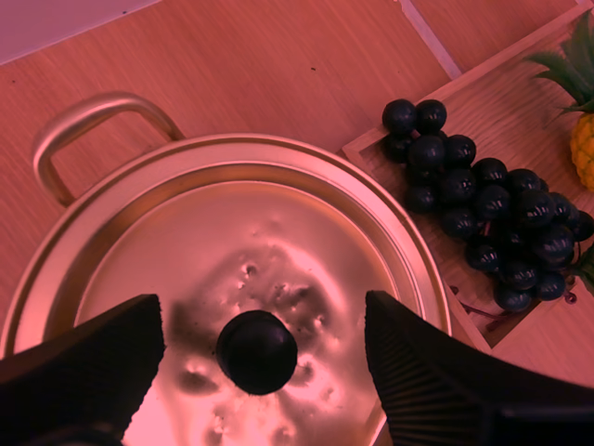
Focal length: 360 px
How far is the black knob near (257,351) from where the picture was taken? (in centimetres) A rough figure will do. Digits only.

12

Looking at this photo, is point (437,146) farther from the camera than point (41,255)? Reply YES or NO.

YES.

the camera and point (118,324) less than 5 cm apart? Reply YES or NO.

NO.

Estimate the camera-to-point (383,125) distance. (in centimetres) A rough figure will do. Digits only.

23

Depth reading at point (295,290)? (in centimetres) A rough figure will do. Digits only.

15

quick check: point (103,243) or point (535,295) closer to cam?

point (103,243)

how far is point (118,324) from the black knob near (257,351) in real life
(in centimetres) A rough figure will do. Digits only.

4

